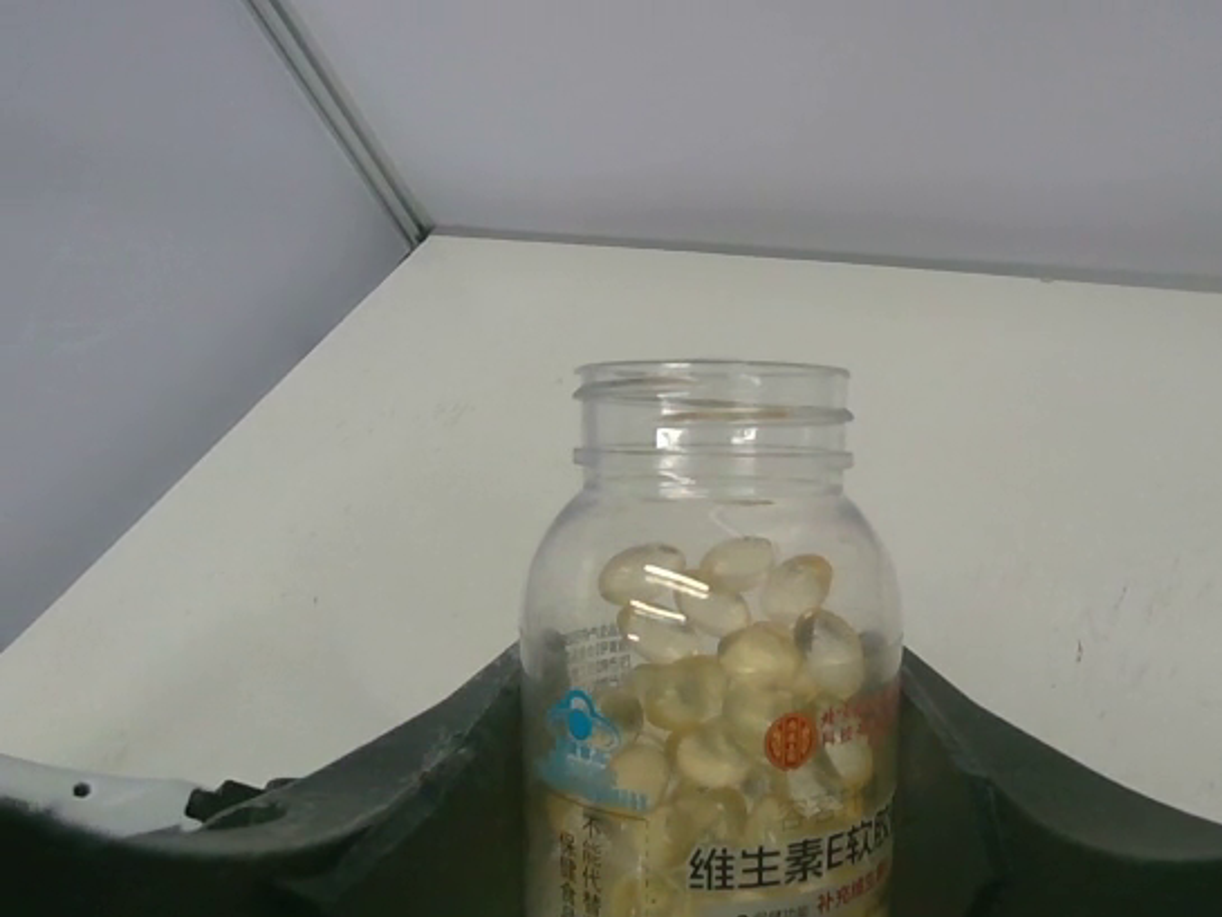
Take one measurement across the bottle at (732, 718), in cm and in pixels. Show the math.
Actual size ≈ 4.6 cm
Endpoints: (525, 718), (895, 718)
Size in the image = 895 - 525 = 370 px
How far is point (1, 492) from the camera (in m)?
0.79
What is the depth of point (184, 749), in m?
0.60
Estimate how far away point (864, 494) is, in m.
0.55
